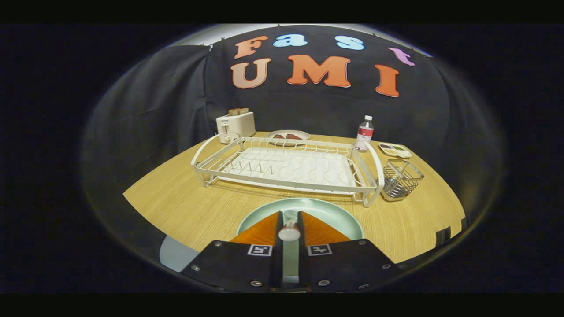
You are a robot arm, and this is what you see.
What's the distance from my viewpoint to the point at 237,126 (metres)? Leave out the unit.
0.590

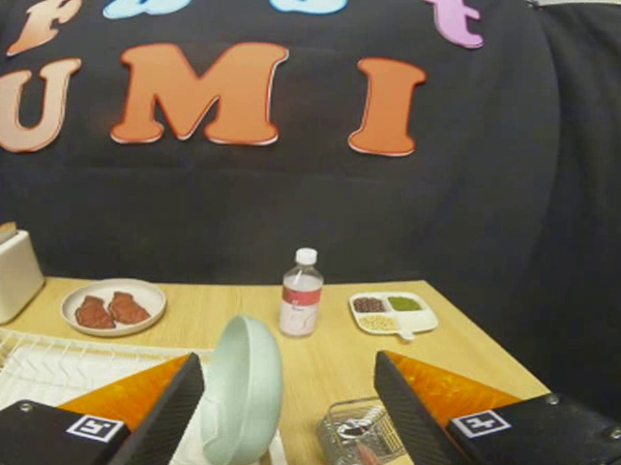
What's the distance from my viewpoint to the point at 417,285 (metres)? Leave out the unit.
0.768

